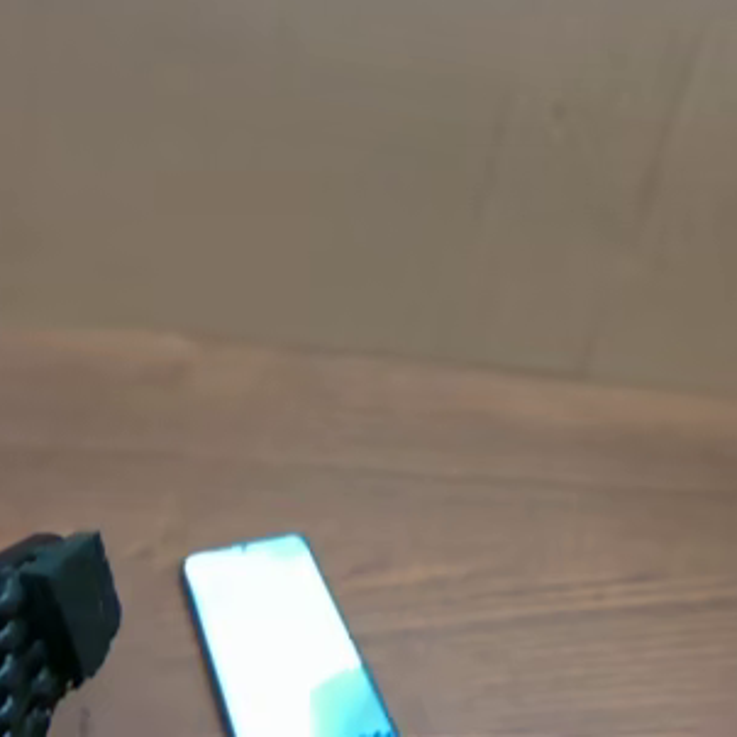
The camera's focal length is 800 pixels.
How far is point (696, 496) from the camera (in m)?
0.64
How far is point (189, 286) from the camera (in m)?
0.67
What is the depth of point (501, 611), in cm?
48.6
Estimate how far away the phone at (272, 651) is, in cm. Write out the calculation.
Actual size ≈ 7.1 cm
Edges: (213, 670), (346, 629)
Size in pixels = √((346 − 213)² + (670 − 629)²) = 139 px
Distance = focal length × actual size / size in pixels = 800 × 7.1 / 139 = 40.9 cm
